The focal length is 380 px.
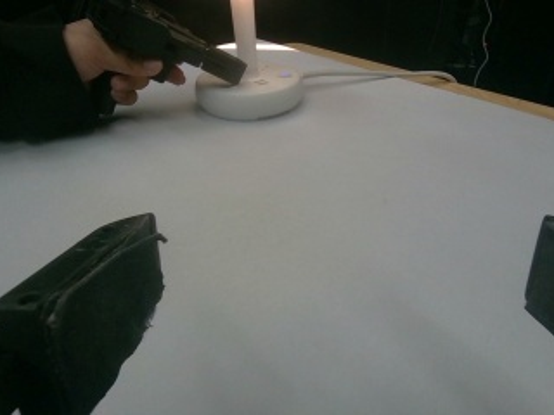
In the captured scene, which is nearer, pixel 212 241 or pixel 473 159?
pixel 212 241

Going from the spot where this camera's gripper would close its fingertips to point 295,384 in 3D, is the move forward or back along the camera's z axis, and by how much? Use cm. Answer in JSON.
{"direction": "forward", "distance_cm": 5.1}

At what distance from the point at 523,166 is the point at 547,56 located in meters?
1.397

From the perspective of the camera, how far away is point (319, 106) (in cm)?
41.5

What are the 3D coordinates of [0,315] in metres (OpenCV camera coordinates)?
(-0.042, 0.016, 0.060)

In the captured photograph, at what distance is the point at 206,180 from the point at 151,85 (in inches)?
9.83

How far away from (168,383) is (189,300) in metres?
0.046

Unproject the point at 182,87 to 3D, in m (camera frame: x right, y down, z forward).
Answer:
(-0.117, -0.151, 0.479)

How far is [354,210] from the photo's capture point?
26.1 cm

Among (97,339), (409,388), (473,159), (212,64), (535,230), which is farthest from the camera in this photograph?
(212,64)

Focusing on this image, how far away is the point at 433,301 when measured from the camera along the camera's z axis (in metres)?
0.193

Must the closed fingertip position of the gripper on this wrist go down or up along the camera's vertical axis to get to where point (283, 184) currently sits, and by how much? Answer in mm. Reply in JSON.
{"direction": "up", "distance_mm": 24}

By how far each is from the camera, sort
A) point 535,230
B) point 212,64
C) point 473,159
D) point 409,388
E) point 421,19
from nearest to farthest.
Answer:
point 409,388 → point 535,230 → point 473,159 → point 212,64 → point 421,19

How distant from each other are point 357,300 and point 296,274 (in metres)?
0.038

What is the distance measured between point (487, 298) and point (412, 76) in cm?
38.2

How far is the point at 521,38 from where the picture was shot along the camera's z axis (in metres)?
1.328

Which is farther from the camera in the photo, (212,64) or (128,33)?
(212,64)

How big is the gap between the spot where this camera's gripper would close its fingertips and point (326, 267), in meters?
0.111

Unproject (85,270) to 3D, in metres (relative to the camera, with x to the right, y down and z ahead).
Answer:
(-0.034, 0.011, 0.069)

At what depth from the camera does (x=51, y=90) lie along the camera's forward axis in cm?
34.2

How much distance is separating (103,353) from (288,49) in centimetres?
61.6

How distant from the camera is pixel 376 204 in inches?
10.40

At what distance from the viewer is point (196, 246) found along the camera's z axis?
239mm

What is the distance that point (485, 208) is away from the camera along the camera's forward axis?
0.255 m

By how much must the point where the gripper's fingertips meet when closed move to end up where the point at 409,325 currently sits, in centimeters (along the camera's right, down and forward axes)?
(4.9, 5.3, 7.1)

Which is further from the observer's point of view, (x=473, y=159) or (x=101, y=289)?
(x=473, y=159)

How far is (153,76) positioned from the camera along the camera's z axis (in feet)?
1.201
